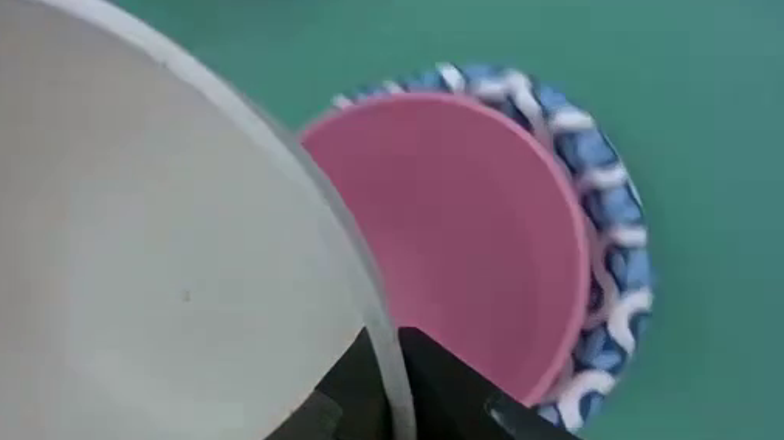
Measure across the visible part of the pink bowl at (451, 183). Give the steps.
Real span ≈ 13.8 cm
Opposite edges: (399, 94), (551, 381)
Apparent span = sqrt((551 - 399)^2 + (381 - 94)^2) = 325 px
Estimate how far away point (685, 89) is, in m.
0.257
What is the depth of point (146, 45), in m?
0.071
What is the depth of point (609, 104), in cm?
27.0
